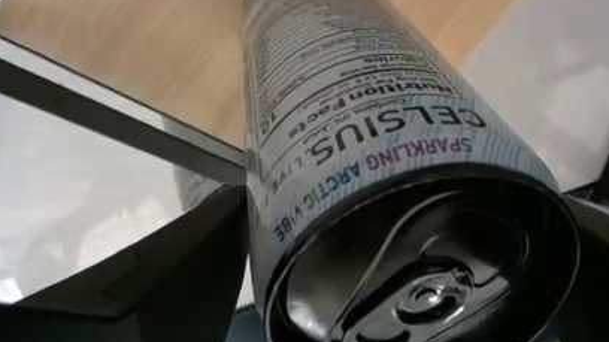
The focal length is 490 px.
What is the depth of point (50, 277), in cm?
42.9
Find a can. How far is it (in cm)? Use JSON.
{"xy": [412, 229], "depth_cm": 7.8}
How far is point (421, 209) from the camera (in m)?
0.076
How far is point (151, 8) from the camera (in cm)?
19.3
